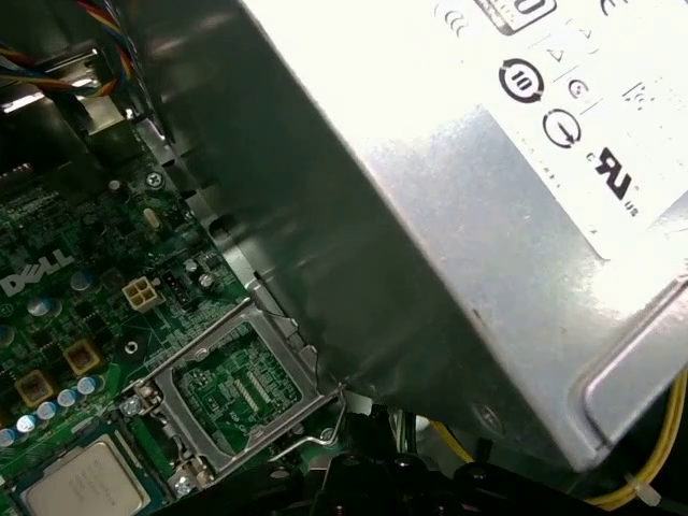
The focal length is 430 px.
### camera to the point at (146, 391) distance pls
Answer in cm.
16.2 centimetres

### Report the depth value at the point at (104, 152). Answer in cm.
16.8 centimetres

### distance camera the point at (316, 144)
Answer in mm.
56 millimetres

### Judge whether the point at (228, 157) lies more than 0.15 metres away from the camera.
no

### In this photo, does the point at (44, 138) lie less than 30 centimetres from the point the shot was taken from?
yes

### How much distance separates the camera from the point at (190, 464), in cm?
16.3 centimetres

